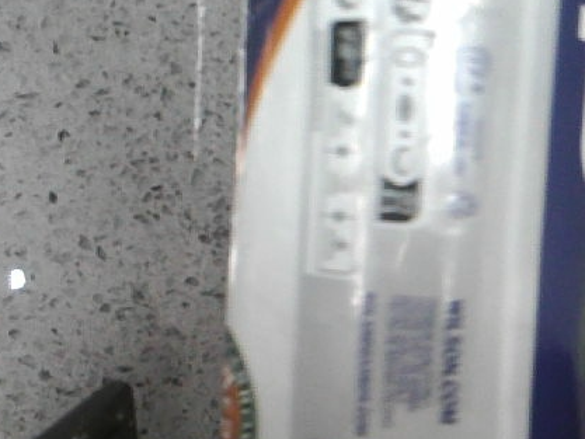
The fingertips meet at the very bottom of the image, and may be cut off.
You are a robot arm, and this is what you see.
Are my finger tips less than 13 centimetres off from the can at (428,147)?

yep

